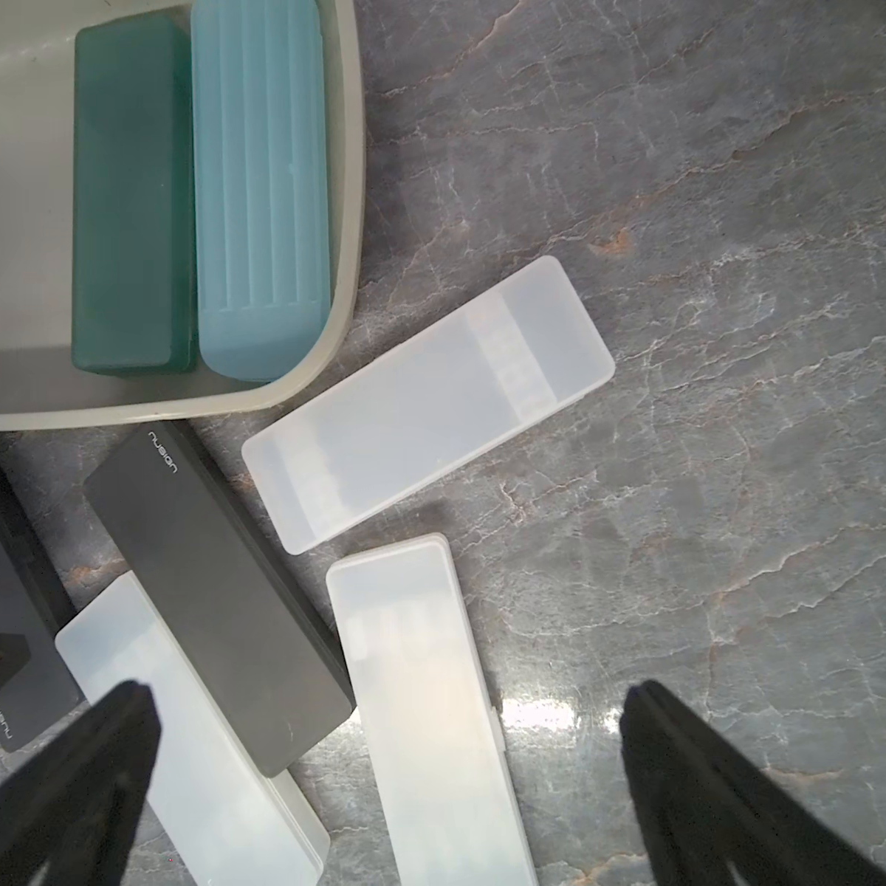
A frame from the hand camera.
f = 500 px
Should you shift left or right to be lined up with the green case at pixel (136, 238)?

Left.

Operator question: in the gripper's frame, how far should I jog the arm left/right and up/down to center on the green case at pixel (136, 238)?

Left 5.6 in and up 2.1 in.

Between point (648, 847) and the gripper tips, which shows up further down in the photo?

Point (648, 847).

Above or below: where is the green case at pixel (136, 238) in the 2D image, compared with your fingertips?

Above.

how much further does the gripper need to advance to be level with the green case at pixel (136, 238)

Approx. 9.4 in.

